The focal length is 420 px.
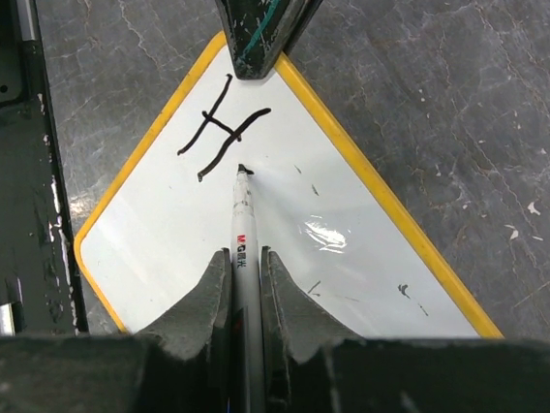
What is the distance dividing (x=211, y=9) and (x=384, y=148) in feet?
0.595

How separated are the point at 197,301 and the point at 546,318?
0.318 meters

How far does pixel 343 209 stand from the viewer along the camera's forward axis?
0.171m

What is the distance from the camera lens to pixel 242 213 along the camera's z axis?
163 millimetres

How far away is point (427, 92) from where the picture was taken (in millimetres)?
339

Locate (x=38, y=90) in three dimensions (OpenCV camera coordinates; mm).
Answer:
(-192, -94, 329)

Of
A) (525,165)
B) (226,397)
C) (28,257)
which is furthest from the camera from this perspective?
(525,165)

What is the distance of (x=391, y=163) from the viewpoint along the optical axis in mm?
330

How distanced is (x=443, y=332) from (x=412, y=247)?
3.6 centimetres

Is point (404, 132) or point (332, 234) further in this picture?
point (404, 132)

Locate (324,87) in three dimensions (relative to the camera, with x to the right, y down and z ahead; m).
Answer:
(0.039, -0.094, 0.337)

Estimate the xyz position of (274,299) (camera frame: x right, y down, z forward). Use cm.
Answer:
(0.0, 2.1, 9.7)

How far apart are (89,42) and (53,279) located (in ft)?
0.635

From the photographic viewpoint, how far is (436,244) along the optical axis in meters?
0.322

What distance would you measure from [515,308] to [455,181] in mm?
104

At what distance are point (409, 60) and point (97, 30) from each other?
0.255m

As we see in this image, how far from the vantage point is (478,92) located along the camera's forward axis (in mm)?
340

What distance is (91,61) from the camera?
0.335 meters

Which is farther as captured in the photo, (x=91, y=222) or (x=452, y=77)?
(x=452, y=77)

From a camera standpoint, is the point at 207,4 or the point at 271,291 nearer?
the point at 271,291

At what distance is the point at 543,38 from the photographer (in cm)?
34.8

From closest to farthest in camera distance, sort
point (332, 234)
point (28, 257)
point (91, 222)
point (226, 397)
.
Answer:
point (226, 397), point (332, 234), point (91, 222), point (28, 257)

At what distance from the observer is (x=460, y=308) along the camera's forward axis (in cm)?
15.9
